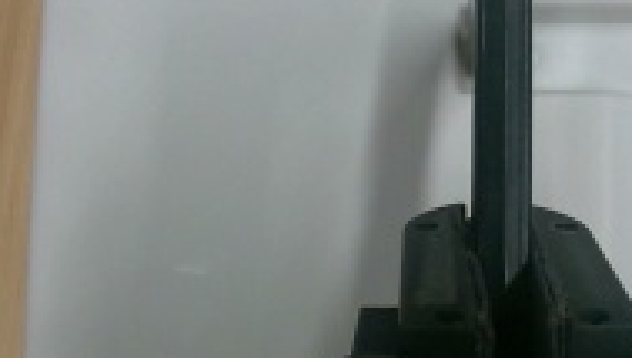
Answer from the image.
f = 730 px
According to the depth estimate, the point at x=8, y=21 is 34.7 centimeters from the camera.
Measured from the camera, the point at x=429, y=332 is 7.7 centimeters away.
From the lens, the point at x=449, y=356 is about 7.7 centimeters away.
